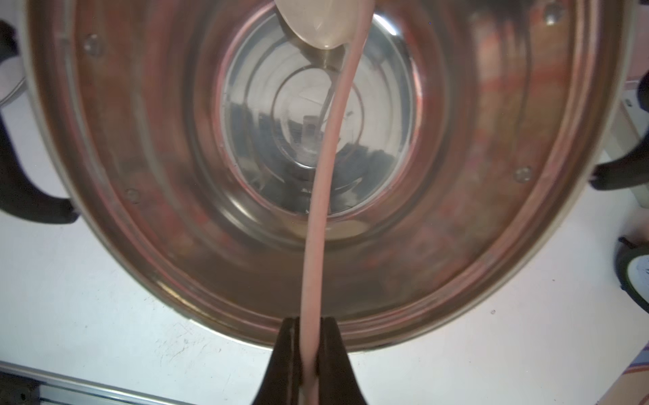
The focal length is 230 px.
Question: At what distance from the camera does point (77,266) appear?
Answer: ~0.260 metres

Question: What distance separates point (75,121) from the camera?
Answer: ~0.122 metres

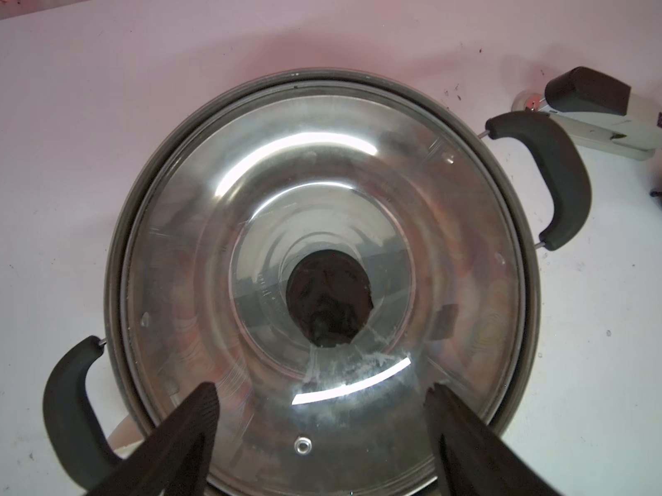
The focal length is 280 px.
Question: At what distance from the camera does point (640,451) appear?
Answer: ~0.304 metres

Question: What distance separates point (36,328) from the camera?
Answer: ~0.265 metres

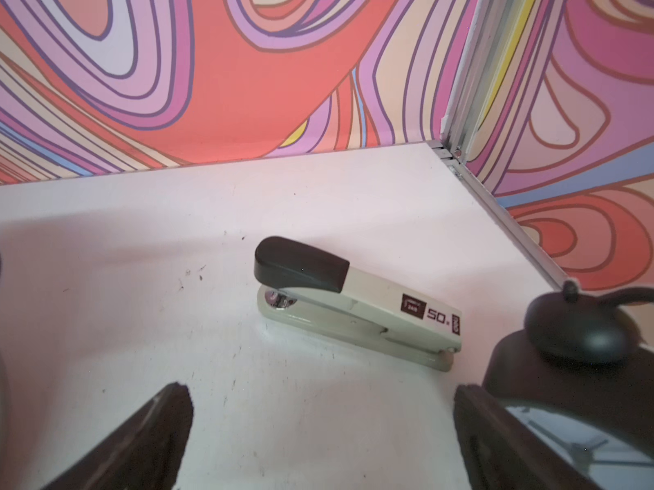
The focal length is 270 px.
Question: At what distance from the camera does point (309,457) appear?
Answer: ~0.166 metres

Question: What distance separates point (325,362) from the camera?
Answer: ~0.204 metres

